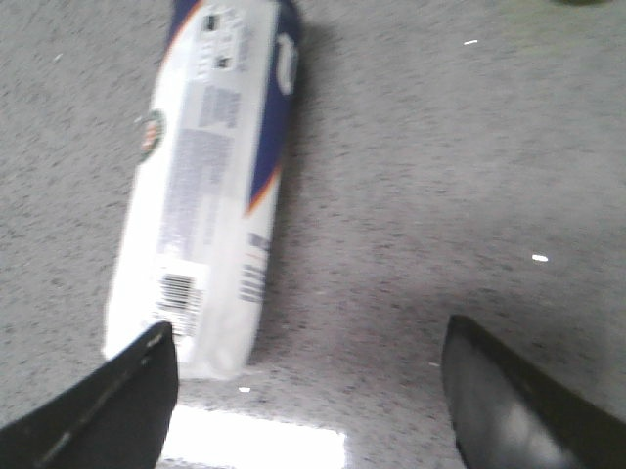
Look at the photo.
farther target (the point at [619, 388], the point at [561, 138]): The point at [561, 138]
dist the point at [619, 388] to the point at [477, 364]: 0.21 m
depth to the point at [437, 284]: 0.28 m
